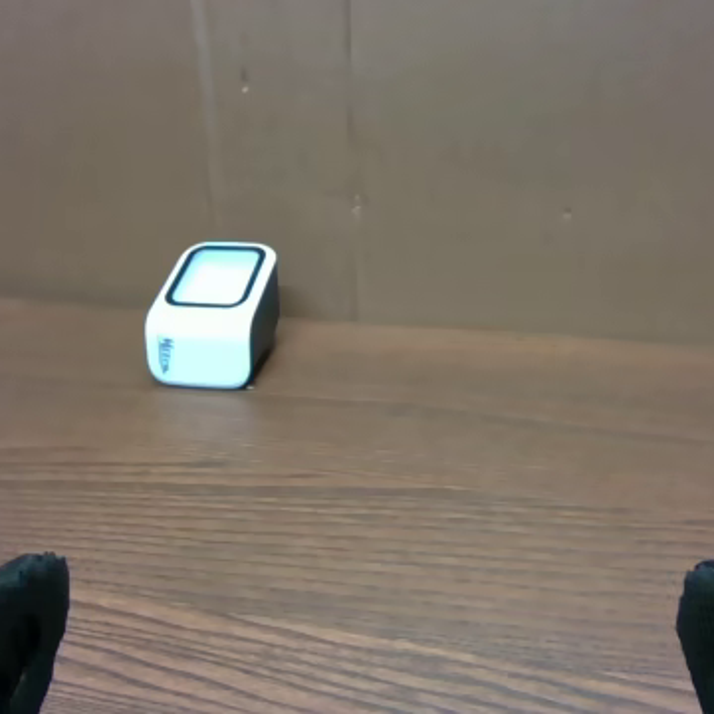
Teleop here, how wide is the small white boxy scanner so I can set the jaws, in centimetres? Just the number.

11.1

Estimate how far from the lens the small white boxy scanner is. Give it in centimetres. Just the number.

52.1

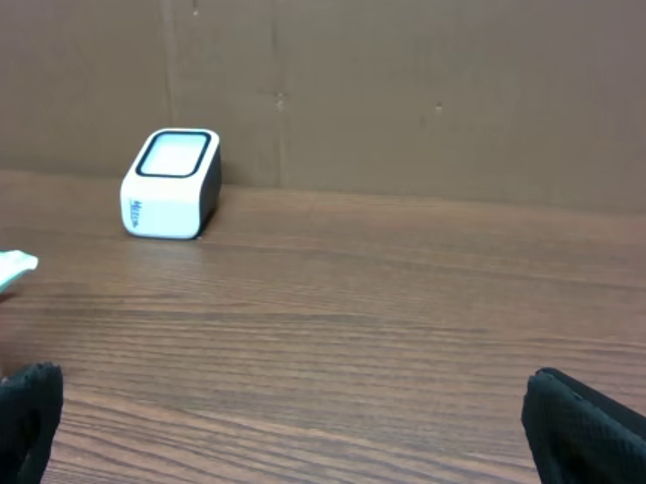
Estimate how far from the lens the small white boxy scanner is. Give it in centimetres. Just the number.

52.2

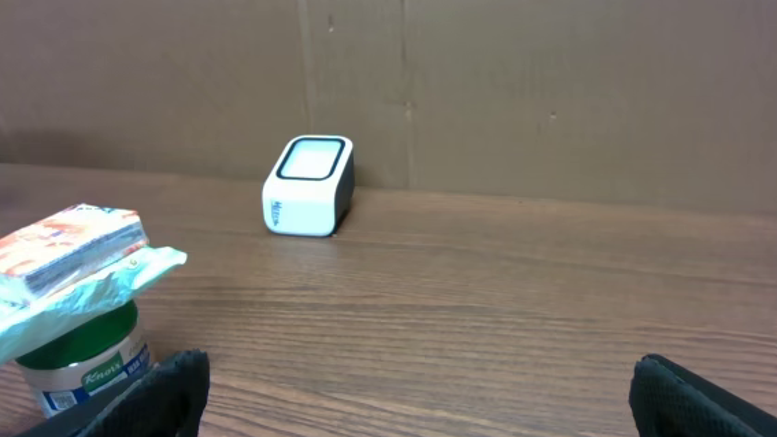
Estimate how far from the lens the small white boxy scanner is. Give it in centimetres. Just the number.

52.0

